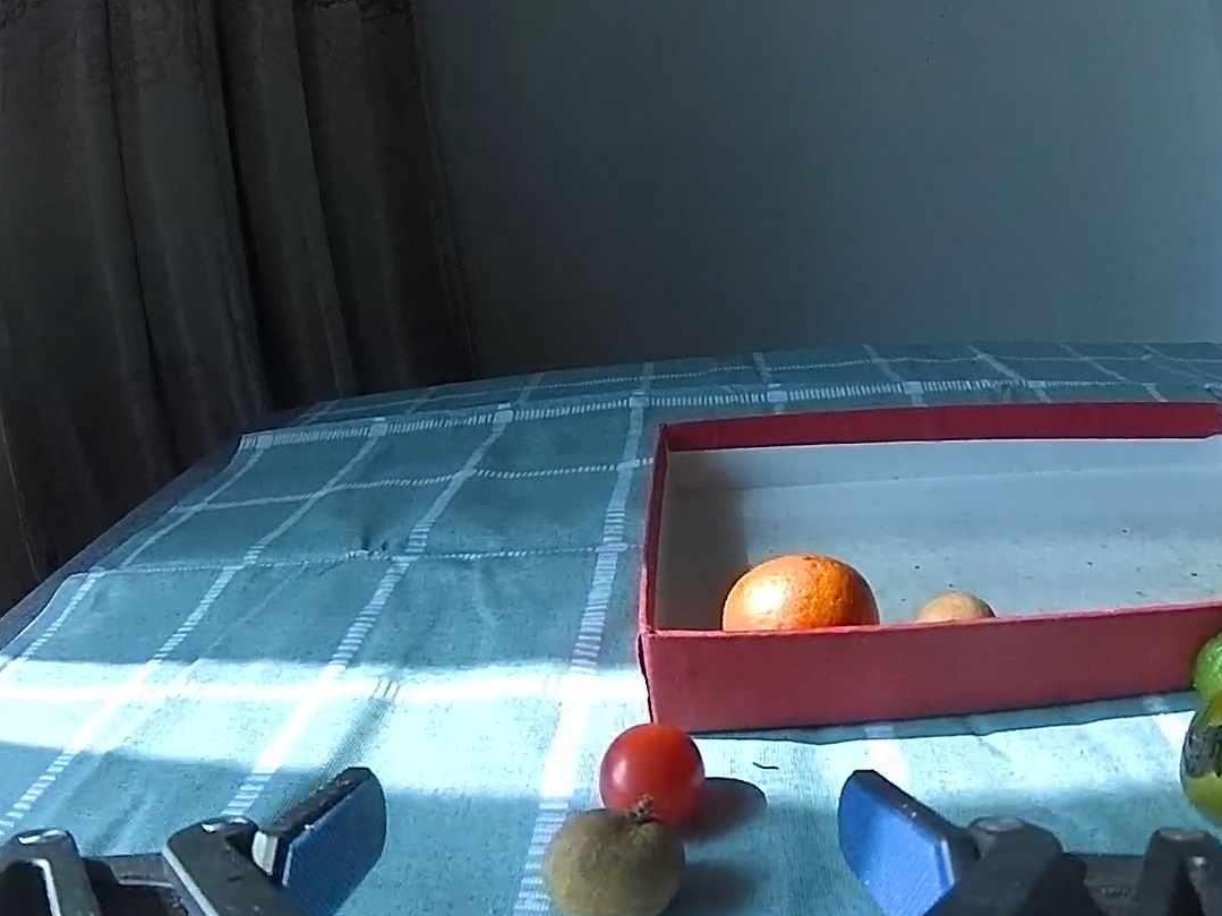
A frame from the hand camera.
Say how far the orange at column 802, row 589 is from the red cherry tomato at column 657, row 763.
6.3 cm.
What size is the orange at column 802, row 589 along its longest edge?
4.0 cm.
